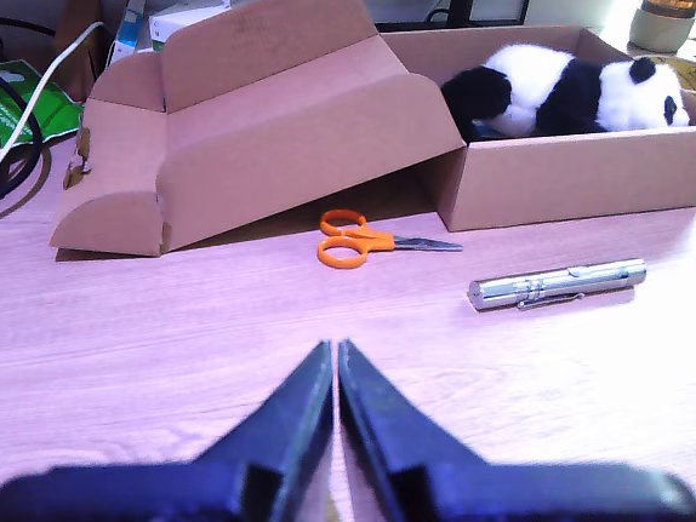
The silver flashlight at 555,284 width?

19 mm

Depth of the silver flashlight at 555,284 from the viewer?

322 mm

Can you estimate how long the silver flashlight at 555,284 is?

110 mm

